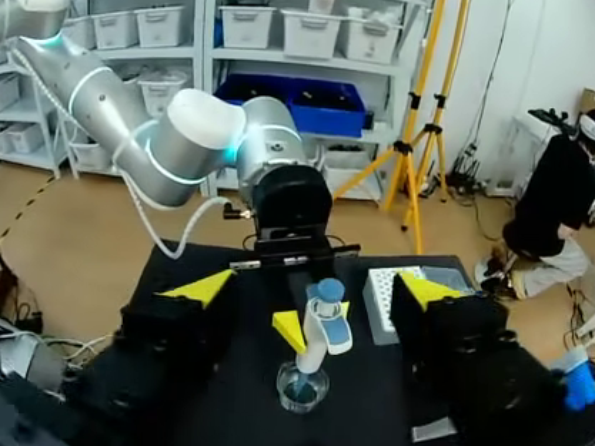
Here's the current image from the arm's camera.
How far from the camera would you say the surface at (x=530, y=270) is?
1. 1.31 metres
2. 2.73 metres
1. 1.31 metres
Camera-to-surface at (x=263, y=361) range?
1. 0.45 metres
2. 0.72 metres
1. 0.45 metres
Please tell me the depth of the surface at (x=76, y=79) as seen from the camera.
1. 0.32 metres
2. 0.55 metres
1. 0.32 metres
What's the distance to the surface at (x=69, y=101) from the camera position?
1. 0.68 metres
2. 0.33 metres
2. 0.33 metres
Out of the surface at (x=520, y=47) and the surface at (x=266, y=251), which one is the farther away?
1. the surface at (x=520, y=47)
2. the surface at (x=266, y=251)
1. the surface at (x=520, y=47)
